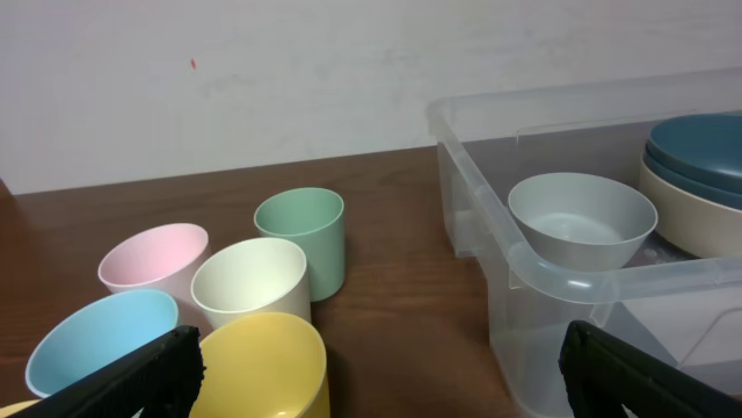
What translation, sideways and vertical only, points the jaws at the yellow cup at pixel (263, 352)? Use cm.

6.6 centimeters left, then 10.4 centimeters down

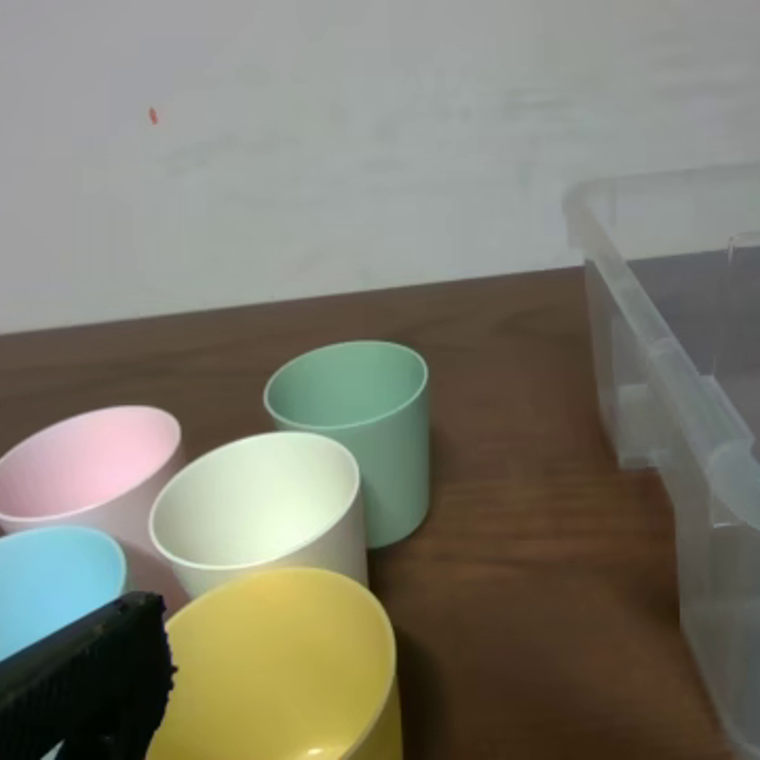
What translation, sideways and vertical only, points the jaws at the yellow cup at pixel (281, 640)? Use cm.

6.6 centimeters left, then 10.4 centimeters down

